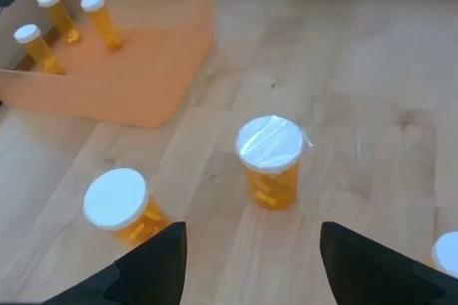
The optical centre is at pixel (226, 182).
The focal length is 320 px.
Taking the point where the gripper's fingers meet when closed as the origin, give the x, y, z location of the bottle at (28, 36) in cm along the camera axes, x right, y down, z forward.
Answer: -23.3, -18.3, 24.9
